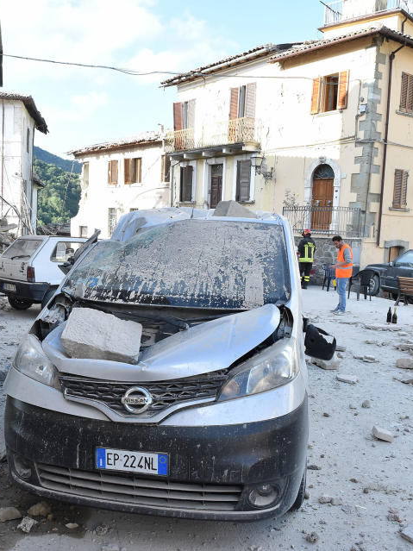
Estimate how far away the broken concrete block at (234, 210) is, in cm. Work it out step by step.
Endpoints: (213, 212), (256, 215)
Actual size ≈ 38.8 cm
Size in the image = √((256 - 213)² + (215 - 212)²) = 43 px
Focal length ≈ 560 px
Distance = focal length × actual size / size in the image = 560 × 38.8 / 43 = 505.3 cm
